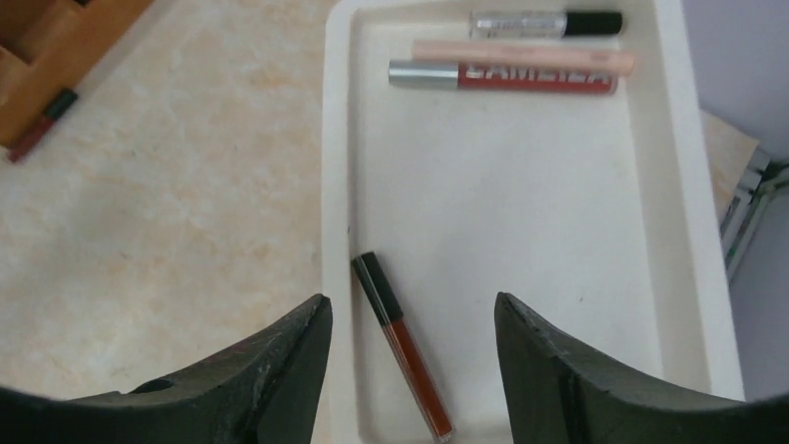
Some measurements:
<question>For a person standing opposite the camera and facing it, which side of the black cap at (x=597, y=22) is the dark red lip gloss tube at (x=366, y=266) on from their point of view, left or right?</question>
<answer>right</answer>
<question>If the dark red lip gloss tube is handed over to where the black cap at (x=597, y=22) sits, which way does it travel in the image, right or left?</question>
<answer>right</answer>
